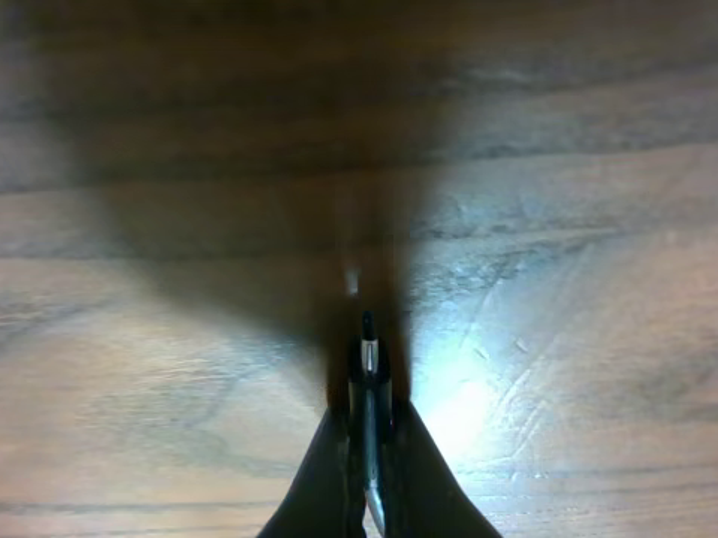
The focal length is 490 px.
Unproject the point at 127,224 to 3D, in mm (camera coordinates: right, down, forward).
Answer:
(-31, -6, 65)

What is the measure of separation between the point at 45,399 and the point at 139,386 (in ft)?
0.063

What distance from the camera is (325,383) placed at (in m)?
0.090

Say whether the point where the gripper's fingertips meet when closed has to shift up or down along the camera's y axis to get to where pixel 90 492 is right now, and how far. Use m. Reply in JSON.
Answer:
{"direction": "down", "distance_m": 0.019}

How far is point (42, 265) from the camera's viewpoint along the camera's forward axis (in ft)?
0.227

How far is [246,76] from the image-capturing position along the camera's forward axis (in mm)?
53

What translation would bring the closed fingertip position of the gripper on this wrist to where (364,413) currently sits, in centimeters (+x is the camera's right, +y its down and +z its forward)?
(0.1, -0.9, -0.9)

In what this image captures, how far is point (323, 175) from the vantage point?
2.41 inches

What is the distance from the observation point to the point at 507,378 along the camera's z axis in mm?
90

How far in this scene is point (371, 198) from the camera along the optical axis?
6.4 centimetres

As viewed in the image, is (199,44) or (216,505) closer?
(199,44)

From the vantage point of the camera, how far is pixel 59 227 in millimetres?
65

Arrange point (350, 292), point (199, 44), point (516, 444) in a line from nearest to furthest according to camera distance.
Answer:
point (199, 44) < point (350, 292) < point (516, 444)

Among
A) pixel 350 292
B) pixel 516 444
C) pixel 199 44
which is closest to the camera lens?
pixel 199 44

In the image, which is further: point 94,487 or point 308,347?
point 94,487

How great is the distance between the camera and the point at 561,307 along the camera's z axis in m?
0.078

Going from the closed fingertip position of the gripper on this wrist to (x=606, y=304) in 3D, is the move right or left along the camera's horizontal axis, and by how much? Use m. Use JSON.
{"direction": "right", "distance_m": 0.040}

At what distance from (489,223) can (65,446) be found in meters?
0.098

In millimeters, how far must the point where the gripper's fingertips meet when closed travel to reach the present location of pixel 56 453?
65

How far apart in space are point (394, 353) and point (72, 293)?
52 millimetres

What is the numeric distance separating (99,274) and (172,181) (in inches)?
0.83

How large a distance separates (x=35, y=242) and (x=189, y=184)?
0.082 ft

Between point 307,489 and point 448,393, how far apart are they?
3.6cm

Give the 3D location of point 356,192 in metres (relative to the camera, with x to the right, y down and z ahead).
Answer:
(0.000, -0.010, 0.063)

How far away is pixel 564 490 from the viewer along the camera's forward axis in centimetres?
12.3

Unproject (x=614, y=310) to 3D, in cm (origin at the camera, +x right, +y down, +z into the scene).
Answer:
(4.2, 0.7, 7.9)

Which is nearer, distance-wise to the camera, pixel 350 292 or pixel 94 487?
pixel 350 292
